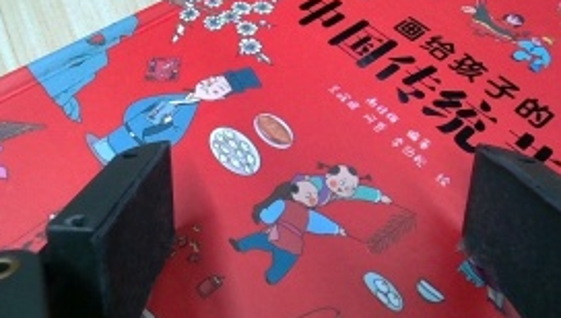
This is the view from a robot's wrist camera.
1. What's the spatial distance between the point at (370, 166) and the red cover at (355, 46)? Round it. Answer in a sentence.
The red cover at (355, 46) lies at a distance from the point at (370, 166) of about 4 centimeters.
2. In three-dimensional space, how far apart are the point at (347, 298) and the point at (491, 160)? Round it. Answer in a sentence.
The distance of the point at (347, 298) from the point at (491, 160) is about 4 centimeters.
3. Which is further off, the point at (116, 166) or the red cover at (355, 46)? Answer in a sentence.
Of the two, the point at (116, 166) and the red cover at (355, 46), the farther is the red cover at (355, 46).
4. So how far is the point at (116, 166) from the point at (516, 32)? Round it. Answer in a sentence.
From the point at (116, 166) to the point at (516, 32) it is 13 centimeters.
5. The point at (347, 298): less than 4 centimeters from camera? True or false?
False
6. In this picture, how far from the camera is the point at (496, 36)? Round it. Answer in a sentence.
From where the picture was taken, the point at (496, 36) is about 14 centimeters away.
